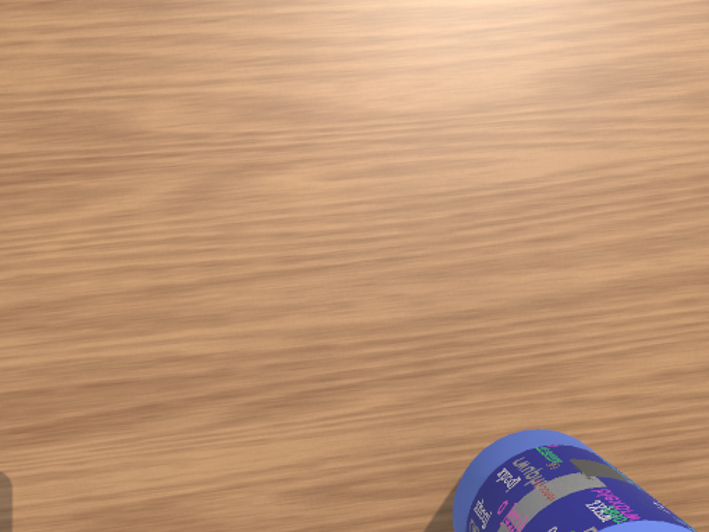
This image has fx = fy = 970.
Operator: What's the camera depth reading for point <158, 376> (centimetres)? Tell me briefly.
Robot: About 23.5 cm.
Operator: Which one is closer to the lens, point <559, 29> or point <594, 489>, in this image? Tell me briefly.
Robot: point <594, 489>
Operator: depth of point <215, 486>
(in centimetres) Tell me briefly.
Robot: Close to 23.9 cm.
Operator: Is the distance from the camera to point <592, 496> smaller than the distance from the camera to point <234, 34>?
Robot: yes
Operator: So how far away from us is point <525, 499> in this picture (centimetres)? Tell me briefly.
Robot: Maybe 20.8 cm.
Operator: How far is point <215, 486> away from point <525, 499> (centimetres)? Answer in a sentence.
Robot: I'd say 7.8 cm.
